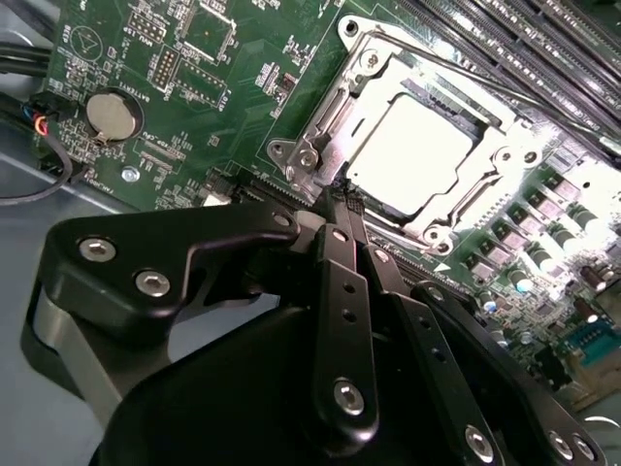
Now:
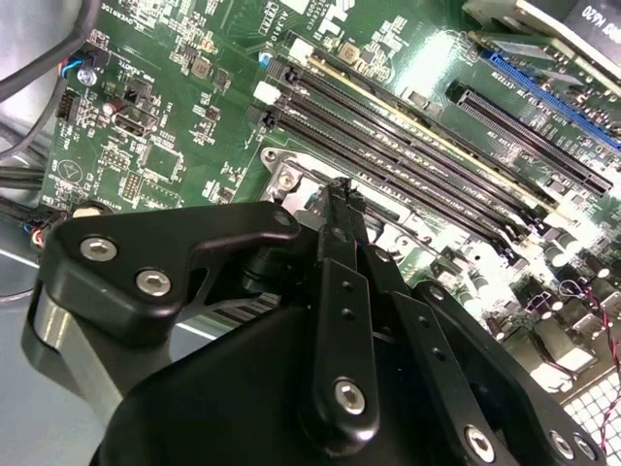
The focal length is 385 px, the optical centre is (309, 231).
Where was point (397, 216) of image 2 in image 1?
[499, 122]
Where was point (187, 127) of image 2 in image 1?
out of view
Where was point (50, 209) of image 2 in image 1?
[59, 97]
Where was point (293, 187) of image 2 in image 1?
[377, 72]
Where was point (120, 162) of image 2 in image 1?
[153, 32]
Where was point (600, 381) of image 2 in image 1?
out of view
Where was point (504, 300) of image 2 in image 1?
[608, 243]
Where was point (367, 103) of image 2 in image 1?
out of view
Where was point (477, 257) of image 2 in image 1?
[587, 184]
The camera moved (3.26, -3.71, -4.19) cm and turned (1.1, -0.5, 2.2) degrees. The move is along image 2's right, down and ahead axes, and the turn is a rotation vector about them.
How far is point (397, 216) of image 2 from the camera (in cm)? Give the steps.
Match in image 1: (499, 122)
Lens distortion: small
With the camera's turn undone = (499, 122) rotated by (-1.1, 0.5, -2.2) degrees = (498, 122)
Shift in x = 498 − 397 = 101 px
Pixels from centre = 498 − 309 = 189 px
Depth = (focal length × move right − pixels from centre × move ahead) ÷ shift = (385 × 3.26 − 189 × (-4.19)) ÷ 101 = (1255.1 − (-791.91)) ÷ 101 = 2047.01 ÷ 101 = 20.3 cm
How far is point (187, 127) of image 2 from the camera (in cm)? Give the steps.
Match in image 1: out of view, so can't triangulate
Depth ≈ 18.0 cm
